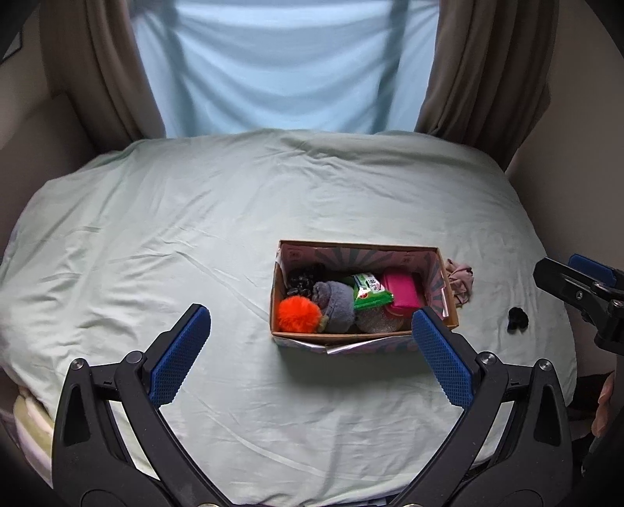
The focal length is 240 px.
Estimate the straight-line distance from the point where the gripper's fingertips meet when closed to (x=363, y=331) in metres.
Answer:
0.322

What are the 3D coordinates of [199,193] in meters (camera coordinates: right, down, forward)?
(-0.310, -0.135, 0.604)

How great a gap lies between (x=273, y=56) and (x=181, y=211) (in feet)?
2.202

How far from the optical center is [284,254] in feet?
1.428

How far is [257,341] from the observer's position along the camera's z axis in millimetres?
402

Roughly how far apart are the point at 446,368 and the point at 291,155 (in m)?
0.715

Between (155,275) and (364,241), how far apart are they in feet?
1.592

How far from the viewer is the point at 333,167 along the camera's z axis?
676mm

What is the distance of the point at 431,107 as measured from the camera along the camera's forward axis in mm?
709

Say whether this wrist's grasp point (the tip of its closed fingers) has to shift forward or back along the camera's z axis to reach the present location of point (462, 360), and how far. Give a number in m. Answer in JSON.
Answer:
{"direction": "back", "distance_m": 0.066}

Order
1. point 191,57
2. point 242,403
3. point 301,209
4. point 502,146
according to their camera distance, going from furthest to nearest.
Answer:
1. point 502,146
2. point 191,57
3. point 301,209
4. point 242,403

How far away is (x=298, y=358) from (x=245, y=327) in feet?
0.368

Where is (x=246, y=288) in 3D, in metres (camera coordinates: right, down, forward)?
(-0.131, 0.091, 0.461)

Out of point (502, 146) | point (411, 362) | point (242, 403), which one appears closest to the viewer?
point (242, 403)

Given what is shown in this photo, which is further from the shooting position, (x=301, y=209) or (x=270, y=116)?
(x=270, y=116)

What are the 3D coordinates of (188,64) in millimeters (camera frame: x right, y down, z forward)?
(-499, -720, 677)

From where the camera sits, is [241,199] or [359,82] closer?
[241,199]

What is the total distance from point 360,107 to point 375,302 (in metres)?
0.866

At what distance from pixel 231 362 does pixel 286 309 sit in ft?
0.499

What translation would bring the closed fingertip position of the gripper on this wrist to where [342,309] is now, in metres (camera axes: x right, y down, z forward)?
(0.049, 0.075, 0.253)

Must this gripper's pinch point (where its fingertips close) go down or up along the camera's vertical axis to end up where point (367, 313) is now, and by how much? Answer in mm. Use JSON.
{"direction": "down", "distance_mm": 91}

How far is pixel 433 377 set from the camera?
0.359m

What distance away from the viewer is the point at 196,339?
9.3cm

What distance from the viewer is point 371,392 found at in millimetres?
352

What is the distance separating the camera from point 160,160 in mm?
691

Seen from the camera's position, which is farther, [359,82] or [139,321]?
[359,82]

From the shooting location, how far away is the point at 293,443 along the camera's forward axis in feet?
0.971
